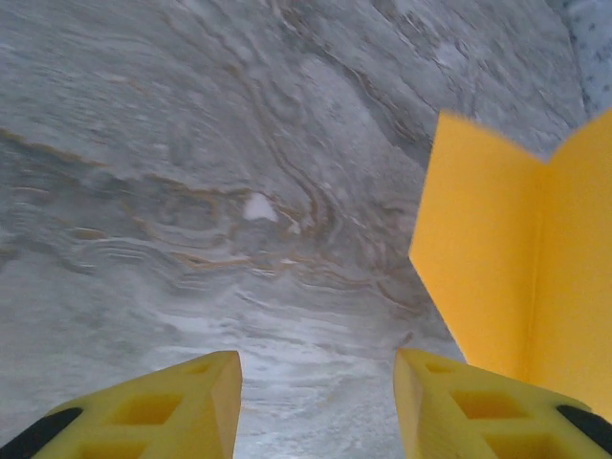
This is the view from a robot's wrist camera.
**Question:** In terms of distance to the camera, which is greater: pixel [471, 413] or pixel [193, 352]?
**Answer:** It's pixel [193, 352].

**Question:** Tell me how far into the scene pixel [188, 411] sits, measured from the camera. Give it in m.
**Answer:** It's 0.063 meters away.

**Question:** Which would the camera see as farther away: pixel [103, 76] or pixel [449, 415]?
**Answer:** My answer is pixel [103, 76].

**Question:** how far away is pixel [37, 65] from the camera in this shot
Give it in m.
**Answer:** Maybe 0.178 meters.

